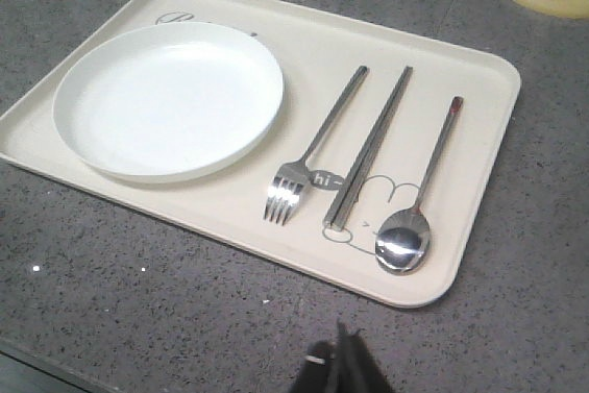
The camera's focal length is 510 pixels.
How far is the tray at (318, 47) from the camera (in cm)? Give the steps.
Real size ~ 37.7 cm
Edges: (72, 53), (482, 193)
Apparent size = sqrt((482 - 72)**2 + (193 - 53)**2) = 433 px
Depth = focal length * real size / apparent size = 510 * 37.7 / 433 = 44.4 cm
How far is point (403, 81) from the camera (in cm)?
45.1
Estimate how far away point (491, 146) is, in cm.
40.7
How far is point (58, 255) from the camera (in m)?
0.358
